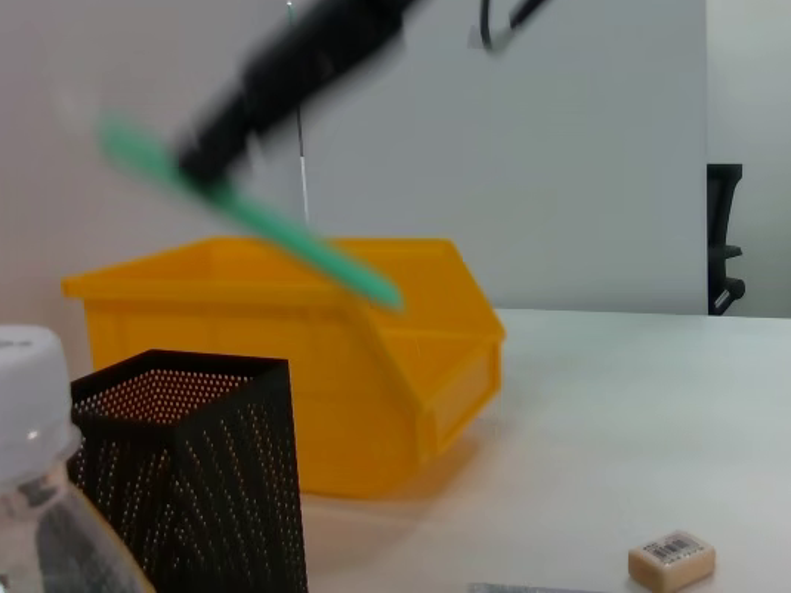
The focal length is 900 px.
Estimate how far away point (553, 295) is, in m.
0.901
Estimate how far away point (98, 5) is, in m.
0.656
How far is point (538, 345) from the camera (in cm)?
76.0
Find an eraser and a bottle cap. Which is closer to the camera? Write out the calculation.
Eraser: at (677, 559), depth ≈ 38.2 cm
Bottle cap: at (34, 434), depth ≈ 14.0 cm
Comparison: 14.0 < 38.2
Closer to the camera: bottle cap
